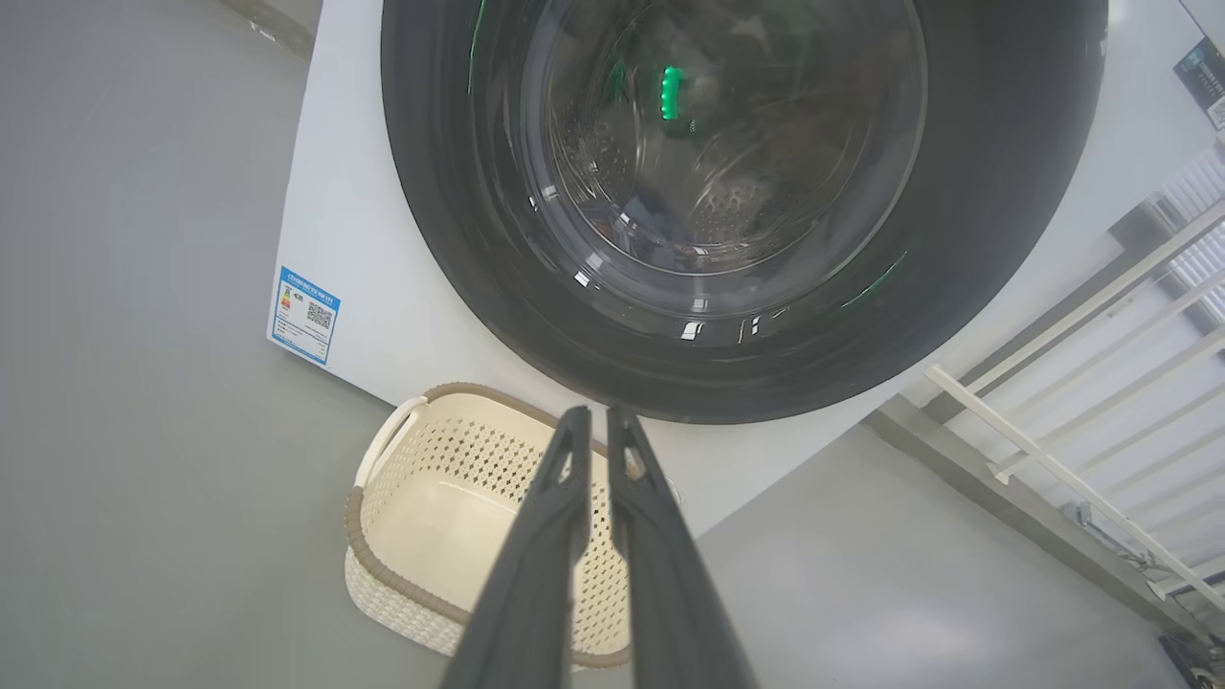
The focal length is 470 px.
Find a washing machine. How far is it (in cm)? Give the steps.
Pixel: (674, 209)
Opposite edges: (277, 266), (1075, 266)
Size in the image = 1075 - 277 = 798 px
True size ≈ 78.6 cm
Distance from the camera = focal length × true size / size in the image = 470 × 78.6 / 798 = 46.3 cm
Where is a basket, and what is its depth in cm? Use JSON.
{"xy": [461, 441], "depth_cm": 56.4}
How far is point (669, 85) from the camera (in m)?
0.386
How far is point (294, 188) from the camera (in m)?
0.478
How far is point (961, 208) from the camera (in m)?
0.340
